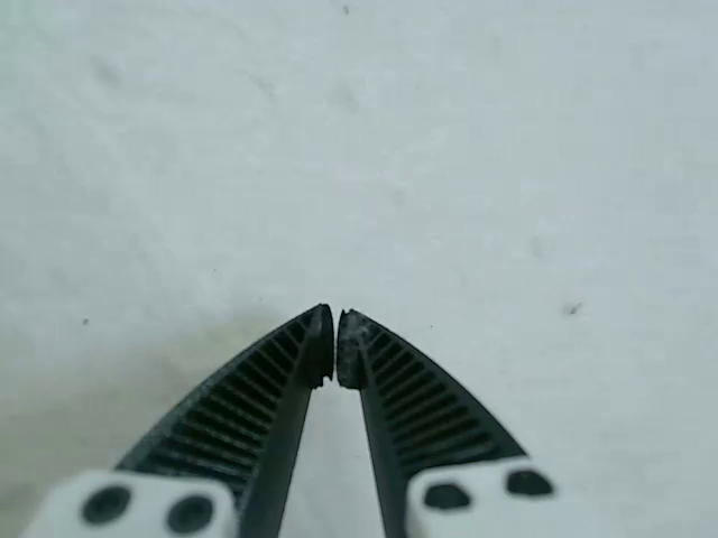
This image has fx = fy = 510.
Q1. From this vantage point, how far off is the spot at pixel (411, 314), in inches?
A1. 6.3 inches

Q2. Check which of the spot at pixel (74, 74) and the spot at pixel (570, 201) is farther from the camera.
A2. the spot at pixel (570, 201)

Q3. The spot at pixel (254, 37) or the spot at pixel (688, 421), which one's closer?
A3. the spot at pixel (254, 37)

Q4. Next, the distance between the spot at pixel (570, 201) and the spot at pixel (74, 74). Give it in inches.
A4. 6.3 inches

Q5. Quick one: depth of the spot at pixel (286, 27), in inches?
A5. 6.2 inches

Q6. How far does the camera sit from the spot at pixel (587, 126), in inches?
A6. 7.1 inches

